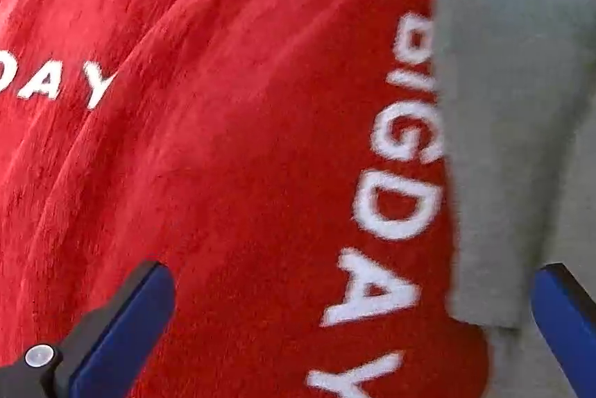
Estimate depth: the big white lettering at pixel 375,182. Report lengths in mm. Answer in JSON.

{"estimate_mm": 185}

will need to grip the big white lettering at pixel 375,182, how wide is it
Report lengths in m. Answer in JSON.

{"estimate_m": 0.035}

